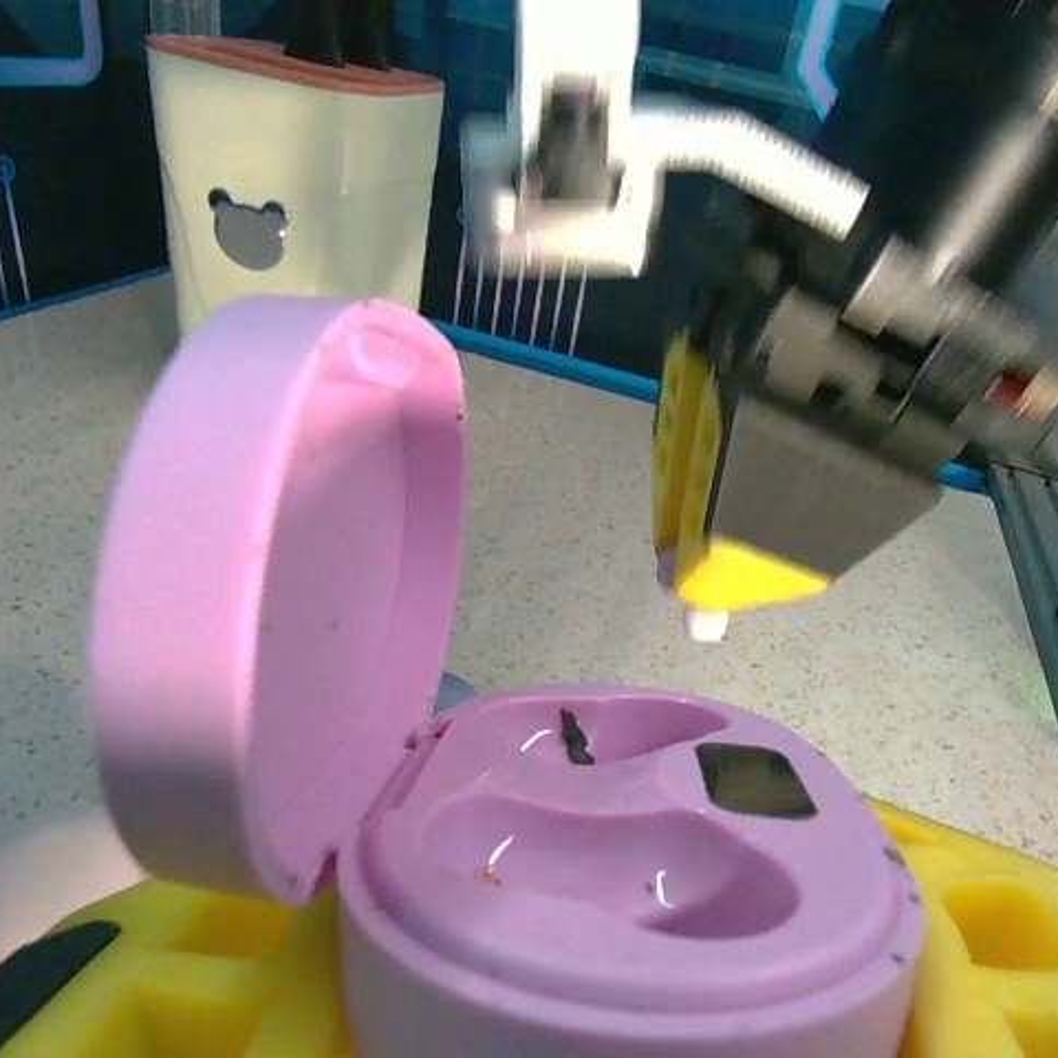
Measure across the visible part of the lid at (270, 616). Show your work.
Physical size ~ 3.6 cm
Edge pixels: (223, 888), (325, 301)
Apparent size = sqrt((325 - 223)**2 + (888 - 301)**2) = 596 px
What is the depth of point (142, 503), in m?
0.04
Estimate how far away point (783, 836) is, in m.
0.06
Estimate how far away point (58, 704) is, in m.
0.32
